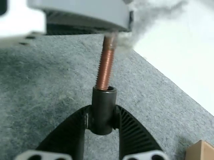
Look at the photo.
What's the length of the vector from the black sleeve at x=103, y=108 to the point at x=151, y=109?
about 22.8 centimeters
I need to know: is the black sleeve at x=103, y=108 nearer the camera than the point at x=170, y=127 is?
yes
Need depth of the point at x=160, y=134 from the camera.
about 27.9 centimeters
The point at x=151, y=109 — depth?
about 31.8 centimeters
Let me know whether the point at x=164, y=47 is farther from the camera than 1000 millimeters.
no
